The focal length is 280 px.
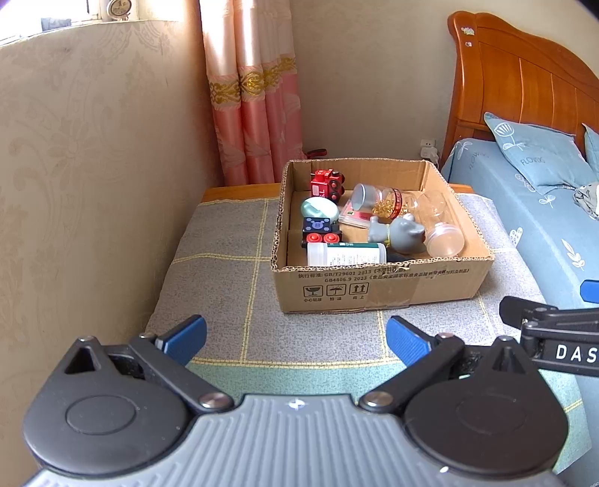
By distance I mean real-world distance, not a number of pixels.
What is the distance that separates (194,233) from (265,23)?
0.511 meters

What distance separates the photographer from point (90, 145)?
0.231 meters

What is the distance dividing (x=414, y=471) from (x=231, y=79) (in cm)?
60.2

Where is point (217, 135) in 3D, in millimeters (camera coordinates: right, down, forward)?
(-186, -272, 596)

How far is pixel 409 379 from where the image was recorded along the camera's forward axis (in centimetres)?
6.7

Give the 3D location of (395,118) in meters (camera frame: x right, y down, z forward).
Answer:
(0.474, -0.636, 1.167)

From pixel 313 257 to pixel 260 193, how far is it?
0.268 metres

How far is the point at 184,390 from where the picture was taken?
6.3 cm

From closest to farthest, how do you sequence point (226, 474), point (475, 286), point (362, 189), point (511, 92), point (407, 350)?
point (226, 474)
point (407, 350)
point (475, 286)
point (362, 189)
point (511, 92)

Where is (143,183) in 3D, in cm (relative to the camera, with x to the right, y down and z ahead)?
(-22.3, -10.0, 35.5)

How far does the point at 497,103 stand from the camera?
87.4 cm

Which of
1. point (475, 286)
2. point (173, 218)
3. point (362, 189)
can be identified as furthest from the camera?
point (173, 218)

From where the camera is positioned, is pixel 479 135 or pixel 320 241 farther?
pixel 479 135

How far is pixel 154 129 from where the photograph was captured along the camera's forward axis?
0.372 meters

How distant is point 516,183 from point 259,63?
905 mm

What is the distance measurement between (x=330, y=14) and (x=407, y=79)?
0.459 metres

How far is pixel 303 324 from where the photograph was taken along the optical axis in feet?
1.030

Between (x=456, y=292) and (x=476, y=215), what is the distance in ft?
0.774

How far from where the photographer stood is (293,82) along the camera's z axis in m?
0.847

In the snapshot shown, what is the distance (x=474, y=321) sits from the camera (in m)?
0.294

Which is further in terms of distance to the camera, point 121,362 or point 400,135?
point 400,135

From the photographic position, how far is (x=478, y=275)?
0.275 meters

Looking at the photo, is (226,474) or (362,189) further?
(362,189)
